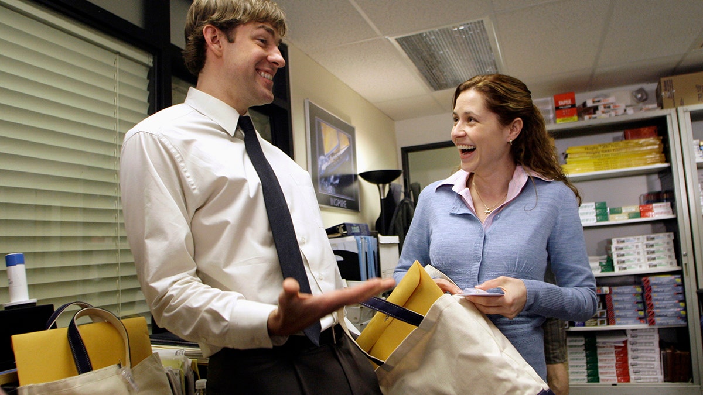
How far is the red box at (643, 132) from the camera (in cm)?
423.0
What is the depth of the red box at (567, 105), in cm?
443.4
